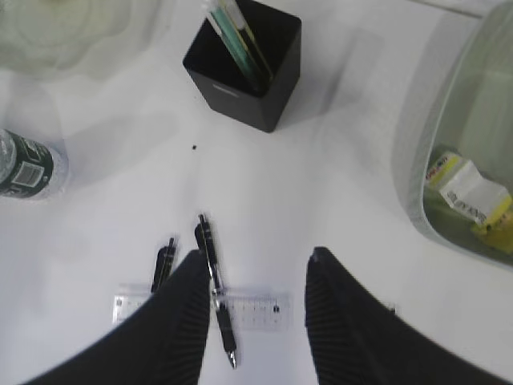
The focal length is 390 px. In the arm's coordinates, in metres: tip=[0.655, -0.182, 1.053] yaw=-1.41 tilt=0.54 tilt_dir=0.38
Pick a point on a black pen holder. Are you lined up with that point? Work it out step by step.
Black pen holder: pixel (228, 94)
Spot straight below the gripper: (284, 229)
Gap right in the picture ≈ -0.041 m
Gap up in the picture ≈ 0.113 m
Picture right, in the arm's axes = (cos(yaw), sin(yaw)) = (cos(-1.41), sin(-1.41)) = (0.160, -0.987)
Picture up, in the arm's axes = (-sin(yaw), cos(yaw)) = (0.987, 0.160)
Move = gap right × picture right + gap up × picture up = -0.041 × (0.160, -0.987) + 0.113 × (0.987, 0.160) = (0.105, 0.059) m
Goal = tip + move = (0.655, -0.182) + (0.105, 0.059) = (0.760, -0.123) m
Length of the move = √(0.105² + 0.059²) = 0.120 m
Lined up (within 0.02 m)? 0.120 ≥ 0.02, so no
